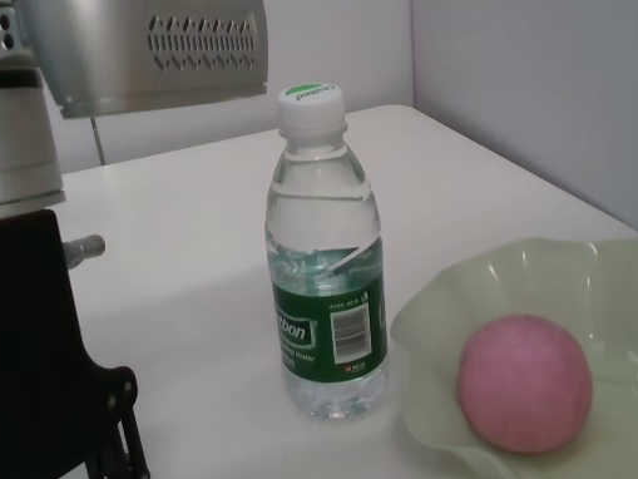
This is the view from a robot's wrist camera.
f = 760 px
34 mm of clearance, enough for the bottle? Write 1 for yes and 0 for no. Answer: 0
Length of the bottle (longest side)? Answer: Probably 183 mm.
